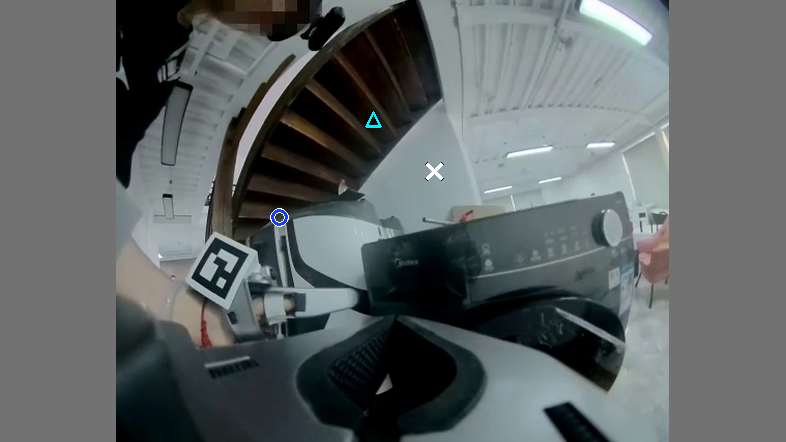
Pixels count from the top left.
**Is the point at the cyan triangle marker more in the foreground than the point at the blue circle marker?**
No

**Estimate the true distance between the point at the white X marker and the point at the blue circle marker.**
About 158.2 cm

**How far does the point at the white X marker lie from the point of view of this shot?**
About 172.4 cm

